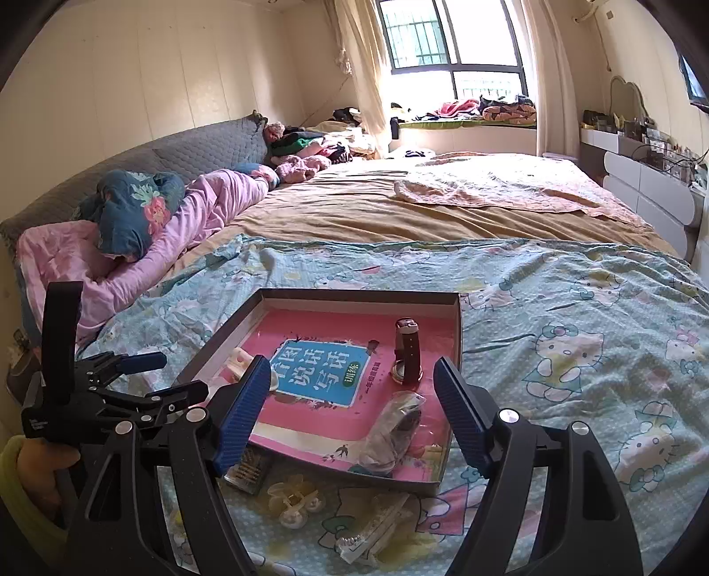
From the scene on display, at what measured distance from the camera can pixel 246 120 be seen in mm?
1846

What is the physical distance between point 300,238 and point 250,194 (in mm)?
675

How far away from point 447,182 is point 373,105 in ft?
6.228

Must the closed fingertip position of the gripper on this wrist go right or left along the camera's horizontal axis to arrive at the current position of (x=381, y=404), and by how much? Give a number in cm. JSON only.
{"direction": "right", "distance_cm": 2.8}

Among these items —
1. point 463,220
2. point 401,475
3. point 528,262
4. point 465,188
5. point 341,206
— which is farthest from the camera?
point 341,206

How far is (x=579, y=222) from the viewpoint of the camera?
47.0cm

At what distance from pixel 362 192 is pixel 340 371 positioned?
2.675 feet

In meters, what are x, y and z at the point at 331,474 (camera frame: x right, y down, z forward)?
(-0.017, 0.149, 0.185)

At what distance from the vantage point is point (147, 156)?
1.166m

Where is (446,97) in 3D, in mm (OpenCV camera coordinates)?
(1114, -2280, 2458)

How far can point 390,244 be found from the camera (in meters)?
0.543

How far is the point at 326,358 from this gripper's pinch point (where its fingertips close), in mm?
191

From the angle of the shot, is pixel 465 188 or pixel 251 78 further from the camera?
pixel 251 78

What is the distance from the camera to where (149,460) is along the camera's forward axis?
0.061m

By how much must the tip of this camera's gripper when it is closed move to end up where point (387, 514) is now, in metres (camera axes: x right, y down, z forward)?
(0.025, 0.126, 0.019)

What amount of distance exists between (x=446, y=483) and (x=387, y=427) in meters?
0.072

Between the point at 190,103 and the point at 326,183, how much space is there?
58.00 inches

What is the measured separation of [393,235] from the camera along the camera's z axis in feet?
1.954

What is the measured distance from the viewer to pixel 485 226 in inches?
21.05

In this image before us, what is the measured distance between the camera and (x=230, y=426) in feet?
0.252

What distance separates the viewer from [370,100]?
2.139m

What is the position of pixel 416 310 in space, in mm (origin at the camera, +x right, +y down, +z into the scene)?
(83, 24, 343)

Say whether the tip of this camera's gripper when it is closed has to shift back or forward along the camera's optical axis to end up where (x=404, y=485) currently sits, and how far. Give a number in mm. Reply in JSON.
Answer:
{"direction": "forward", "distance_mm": 26}

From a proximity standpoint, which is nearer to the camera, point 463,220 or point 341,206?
point 463,220

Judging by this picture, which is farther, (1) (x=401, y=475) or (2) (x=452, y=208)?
(2) (x=452, y=208)

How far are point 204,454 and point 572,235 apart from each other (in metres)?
0.653

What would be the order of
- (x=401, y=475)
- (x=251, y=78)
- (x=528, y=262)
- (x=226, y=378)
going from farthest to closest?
(x=251, y=78) → (x=528, y=262) → (x=226, y=378) → (x=401, y=475)
